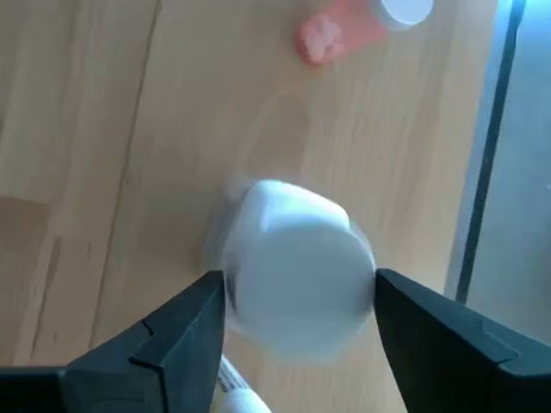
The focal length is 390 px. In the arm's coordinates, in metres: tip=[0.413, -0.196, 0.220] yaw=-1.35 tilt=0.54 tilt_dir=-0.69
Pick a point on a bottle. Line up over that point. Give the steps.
Bottle: at (353, 23)
Where the gripper would land: (306, 285)
Error right in the image ≈ 0.043 m
Error up in the image ≈ 0.095 m
Image right, in the arm's axes = (cos(yaw), sin(yaw)) = (cos(-1.35), sin(-1.35)) = (0.219, -0.976)
Image up, in the arm's axes = (-sin(yaw), cos(yaw)) = (0.976, 0.219)
Move = error right × image right + error up × image up = 0.043 × (0.219, -0.976) + 0.095 × (0.976, 0.219) = (0.102, -0.021) m
Goal = tip + move = (0.413, -0.196) + (0.102, -0.021) = (0.515, -0.217) m
Length of the move = √(0.102² + (-0.021)²) = 0.104 m
Lined up already (within 0.02 m)? 0.104 ≥ 0.02, so no
